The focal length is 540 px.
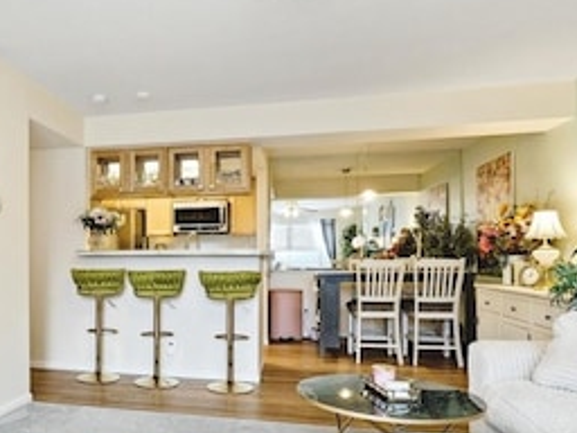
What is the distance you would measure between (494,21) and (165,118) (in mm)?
2706

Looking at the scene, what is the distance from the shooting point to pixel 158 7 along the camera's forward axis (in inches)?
112

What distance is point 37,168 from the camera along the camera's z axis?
492cm

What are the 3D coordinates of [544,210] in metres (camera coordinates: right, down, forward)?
(1.96, -0.04, 5.12)

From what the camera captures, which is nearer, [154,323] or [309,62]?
[309,62]

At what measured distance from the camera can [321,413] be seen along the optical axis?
3779mm

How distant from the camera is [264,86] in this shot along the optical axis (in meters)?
4.38

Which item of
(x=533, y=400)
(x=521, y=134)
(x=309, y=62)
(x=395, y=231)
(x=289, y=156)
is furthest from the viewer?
(x=395, y=231)

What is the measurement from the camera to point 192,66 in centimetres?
379

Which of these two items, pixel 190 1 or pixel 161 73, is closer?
pixel 190 1

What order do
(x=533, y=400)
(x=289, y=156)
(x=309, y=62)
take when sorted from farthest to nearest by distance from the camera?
(x=289, y=156), (x=309, y=62), (x=533, y=400)

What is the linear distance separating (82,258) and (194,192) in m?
1.24

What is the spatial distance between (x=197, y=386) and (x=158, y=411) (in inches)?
32.7

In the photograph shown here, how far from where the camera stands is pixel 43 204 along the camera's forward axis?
4.91 meters

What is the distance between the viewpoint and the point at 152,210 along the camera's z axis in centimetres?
575

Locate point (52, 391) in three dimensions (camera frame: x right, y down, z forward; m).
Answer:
(-1.88, 1.39, 3.95)

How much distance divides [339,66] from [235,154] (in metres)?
1.48

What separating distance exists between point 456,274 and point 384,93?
213 centimetres

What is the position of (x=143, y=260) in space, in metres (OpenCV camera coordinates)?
(-1.36, 0.40, 4.78)

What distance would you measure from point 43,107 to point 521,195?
4316mm

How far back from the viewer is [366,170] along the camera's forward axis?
838cm

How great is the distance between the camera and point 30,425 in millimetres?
3071

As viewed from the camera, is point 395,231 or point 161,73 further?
point 395,231
